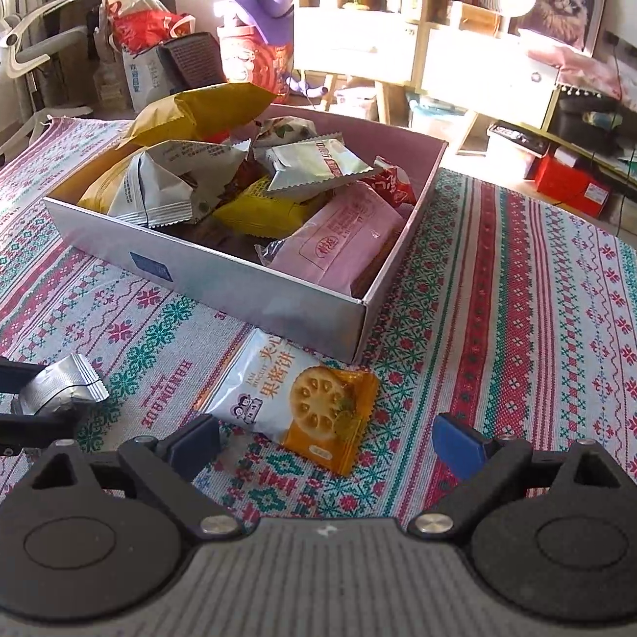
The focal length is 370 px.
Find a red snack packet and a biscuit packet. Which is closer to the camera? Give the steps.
Red snack packet: pixel (392, 184), depth ≈ 23.3 cm
Biscuit packet: pixel (275, 390), depth ≈ 15.6 cm
Comparison: 15.6 < 23.3
Answer: biscuit packet
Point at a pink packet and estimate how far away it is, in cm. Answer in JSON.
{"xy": [340, 248], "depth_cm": 16.8}
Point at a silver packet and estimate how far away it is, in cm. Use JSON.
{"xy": [68, 385], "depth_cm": 14.3}
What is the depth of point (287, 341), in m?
0.187
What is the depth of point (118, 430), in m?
0.151
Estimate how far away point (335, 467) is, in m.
0.147
